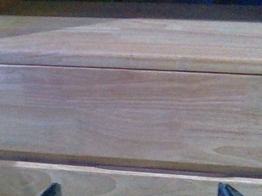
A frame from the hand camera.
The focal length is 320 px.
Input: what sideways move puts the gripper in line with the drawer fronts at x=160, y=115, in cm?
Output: Right by 5 centimetres.
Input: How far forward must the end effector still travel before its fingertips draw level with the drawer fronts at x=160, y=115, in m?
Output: Approx. 0.27 metres.
